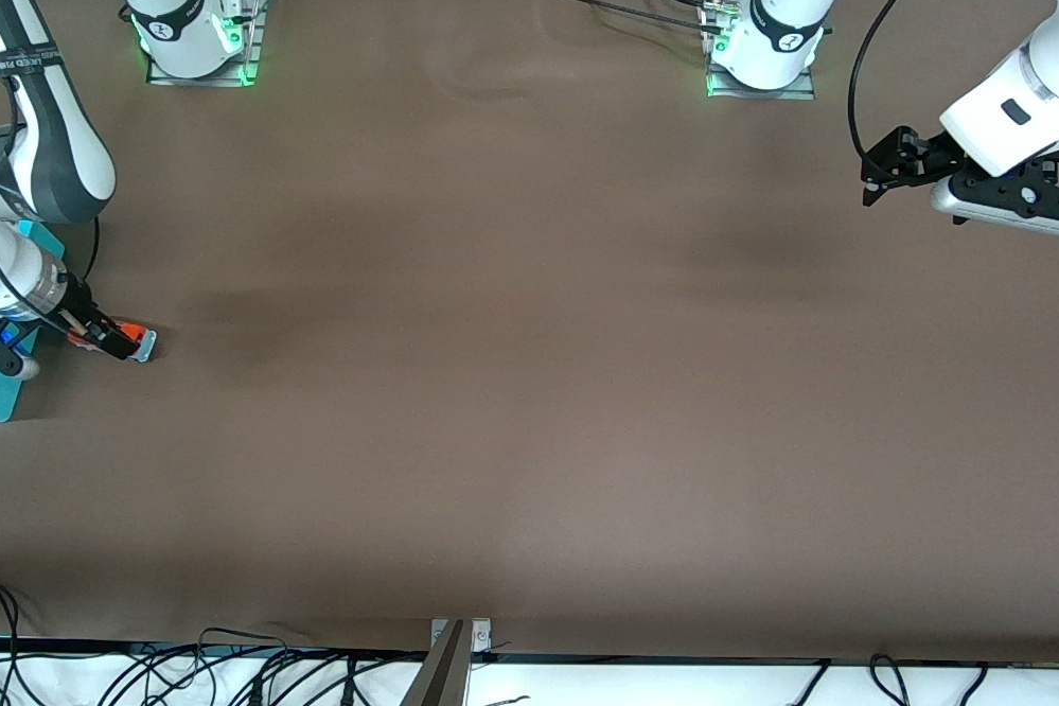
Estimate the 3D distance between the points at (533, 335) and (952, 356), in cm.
66.2
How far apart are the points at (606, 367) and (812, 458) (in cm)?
33.1
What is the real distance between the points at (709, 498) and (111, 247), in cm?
103.3
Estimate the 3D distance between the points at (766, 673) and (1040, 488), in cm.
50.5
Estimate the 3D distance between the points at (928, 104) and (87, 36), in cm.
153.7
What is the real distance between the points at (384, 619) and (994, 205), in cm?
84.6
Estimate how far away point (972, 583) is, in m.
0.985
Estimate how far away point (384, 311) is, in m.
1.112
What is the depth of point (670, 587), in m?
0.979
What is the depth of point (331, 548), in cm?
99.7
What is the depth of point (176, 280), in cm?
112.9
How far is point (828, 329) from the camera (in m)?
1.102
